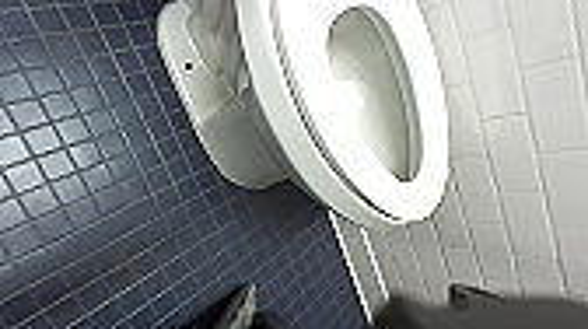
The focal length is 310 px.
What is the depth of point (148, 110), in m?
0.719
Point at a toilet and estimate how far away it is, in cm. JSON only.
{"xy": [306, 75], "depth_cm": 40.4}
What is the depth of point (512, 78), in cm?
53.9
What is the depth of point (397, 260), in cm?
92.3
